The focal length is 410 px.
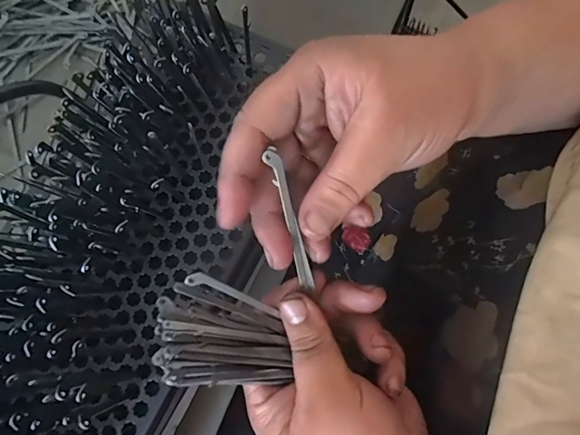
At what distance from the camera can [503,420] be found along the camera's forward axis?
188 mm

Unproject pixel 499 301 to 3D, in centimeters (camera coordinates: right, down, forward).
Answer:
(11.9, 4.7, 23.1)

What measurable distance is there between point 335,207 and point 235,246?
56 millimetres

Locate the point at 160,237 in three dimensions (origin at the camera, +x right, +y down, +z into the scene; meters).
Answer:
(-0.078, 0.012, 0.245)

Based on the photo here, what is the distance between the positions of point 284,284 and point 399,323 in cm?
10.8

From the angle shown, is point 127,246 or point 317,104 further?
point 127,246

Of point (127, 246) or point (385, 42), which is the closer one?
point (385, 42)

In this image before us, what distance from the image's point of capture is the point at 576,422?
17.5 centimetres

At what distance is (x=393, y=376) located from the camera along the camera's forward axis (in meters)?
0.207

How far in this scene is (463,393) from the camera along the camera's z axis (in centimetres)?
22.3

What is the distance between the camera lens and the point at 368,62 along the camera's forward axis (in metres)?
0.170

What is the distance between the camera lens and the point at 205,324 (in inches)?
7.58

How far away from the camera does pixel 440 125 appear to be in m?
0.173

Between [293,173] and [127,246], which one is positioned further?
[127,246]

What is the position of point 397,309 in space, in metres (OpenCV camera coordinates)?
(0.075, 0.064, 0.283)

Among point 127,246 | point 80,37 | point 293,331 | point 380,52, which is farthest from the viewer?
point 80,37

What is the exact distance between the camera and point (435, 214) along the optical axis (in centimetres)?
29.7

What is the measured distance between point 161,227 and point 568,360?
0.722 ft

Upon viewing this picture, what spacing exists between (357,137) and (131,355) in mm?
172

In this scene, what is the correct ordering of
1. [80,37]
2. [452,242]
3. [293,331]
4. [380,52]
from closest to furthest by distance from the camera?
[380,52], [293,331], [452,242], [80,37]

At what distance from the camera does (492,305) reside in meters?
0.234

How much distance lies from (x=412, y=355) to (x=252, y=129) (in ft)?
0.578

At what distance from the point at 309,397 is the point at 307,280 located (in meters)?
0.053
